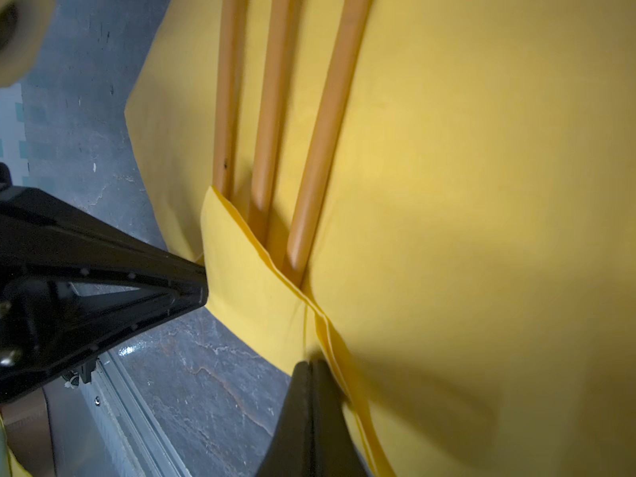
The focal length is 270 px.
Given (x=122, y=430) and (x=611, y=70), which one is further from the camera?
(x=122, y=430)

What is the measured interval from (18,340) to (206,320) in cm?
6.9

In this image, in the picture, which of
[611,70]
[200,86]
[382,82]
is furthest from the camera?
[200,86]

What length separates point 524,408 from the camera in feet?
0.207

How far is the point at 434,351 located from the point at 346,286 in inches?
1.14

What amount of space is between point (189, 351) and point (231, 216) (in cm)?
10.5

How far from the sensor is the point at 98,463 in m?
0.325

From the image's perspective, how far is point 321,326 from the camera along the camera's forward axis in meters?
0.090

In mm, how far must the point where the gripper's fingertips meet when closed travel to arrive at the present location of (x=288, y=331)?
17

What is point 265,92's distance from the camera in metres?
0.089

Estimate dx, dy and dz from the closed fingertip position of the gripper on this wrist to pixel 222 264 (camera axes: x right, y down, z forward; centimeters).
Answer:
(-3.7, -3.7, 1.5)

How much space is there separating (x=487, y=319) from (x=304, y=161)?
0.065 m

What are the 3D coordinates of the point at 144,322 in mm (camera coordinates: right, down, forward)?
(-79, 35, 121)

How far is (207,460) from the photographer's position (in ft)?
0.535

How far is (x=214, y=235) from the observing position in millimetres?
109

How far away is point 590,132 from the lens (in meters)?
0.050

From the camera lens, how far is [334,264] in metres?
0.086

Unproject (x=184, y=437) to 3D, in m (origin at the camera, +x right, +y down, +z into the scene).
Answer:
(-0.088, 0.123, 0.179)

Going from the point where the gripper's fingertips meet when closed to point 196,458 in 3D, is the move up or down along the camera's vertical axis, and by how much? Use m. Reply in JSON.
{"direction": "down", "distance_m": 0.082}

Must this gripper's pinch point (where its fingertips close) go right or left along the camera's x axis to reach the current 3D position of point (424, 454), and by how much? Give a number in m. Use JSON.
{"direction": "right", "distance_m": 0.033}

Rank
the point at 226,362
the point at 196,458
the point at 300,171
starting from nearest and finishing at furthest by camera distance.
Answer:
the point at 300,171 → the point at 226,362 → the point at 196,458

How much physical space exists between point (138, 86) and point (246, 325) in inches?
6.07

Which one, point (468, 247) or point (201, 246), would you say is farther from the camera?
point (201, 246)

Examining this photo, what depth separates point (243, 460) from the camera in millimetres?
139

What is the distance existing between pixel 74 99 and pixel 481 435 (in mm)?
359

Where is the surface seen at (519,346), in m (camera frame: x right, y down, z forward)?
(0.045, 0.023, 0.062)

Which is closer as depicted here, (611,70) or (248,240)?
(611,70)
